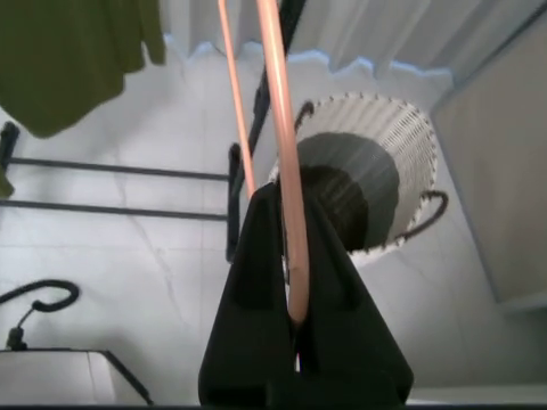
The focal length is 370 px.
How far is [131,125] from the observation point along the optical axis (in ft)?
4.01

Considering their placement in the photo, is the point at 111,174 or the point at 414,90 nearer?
the point at 111,174

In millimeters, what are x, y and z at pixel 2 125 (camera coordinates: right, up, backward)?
(-861, 252, -1109)

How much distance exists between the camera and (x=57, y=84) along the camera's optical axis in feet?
2.14

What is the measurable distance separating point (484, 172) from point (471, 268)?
34.9cm

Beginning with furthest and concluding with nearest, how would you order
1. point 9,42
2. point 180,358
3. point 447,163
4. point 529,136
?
point 447,163, point 529,136, point 180,358, point 9,42

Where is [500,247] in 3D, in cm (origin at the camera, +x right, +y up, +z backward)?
(77.2, -14.5, -129.9)

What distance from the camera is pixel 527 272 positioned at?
1210 millimetres

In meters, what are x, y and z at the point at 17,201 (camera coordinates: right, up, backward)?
(-0.752, 0.012, -1.030)

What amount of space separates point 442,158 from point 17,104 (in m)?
1.47

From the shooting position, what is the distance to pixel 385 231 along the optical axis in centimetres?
95.6

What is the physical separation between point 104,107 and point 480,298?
56.36 inches

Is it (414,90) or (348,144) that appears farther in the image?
(414,90)

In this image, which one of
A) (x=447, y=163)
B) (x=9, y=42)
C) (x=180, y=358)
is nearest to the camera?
(x=9, y=42)

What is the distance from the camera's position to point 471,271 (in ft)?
4.32

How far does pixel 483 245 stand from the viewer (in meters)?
1.36

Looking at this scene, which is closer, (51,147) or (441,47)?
(51,147)

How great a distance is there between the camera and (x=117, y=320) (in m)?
0.98

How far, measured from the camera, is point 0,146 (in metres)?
1.07

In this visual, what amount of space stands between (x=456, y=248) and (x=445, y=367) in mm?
409

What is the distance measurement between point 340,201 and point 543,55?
2.535ft

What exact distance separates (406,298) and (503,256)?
37.7 centimetres

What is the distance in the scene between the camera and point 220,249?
112.0 centimetres
